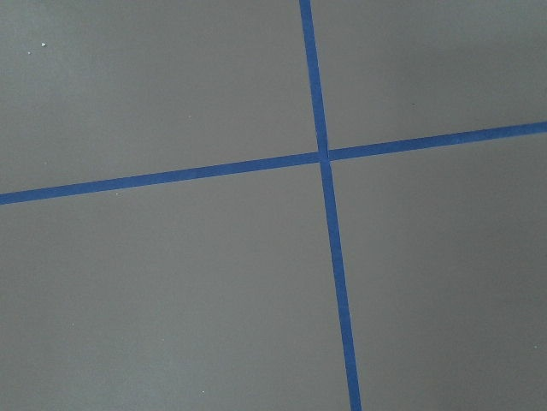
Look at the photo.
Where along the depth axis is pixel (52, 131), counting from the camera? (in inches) Close to 15.3 in.
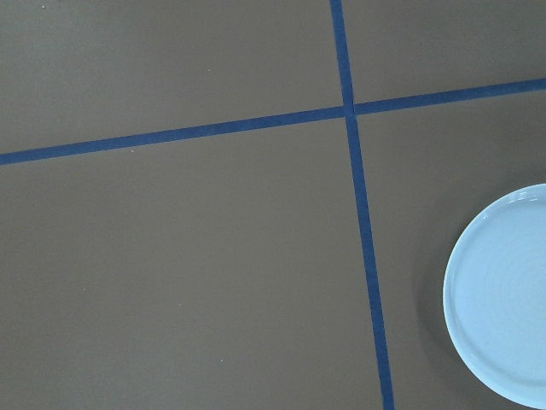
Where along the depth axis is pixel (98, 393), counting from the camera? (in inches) Close to 14.5 in.
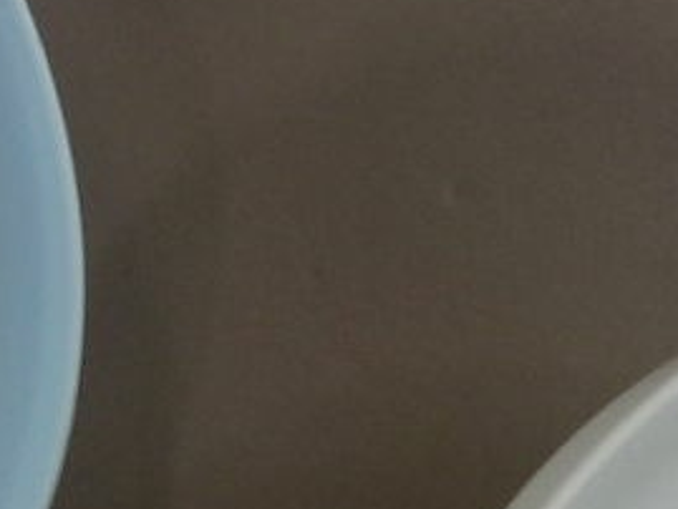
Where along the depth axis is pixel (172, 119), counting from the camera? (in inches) Close to 8.0 in.
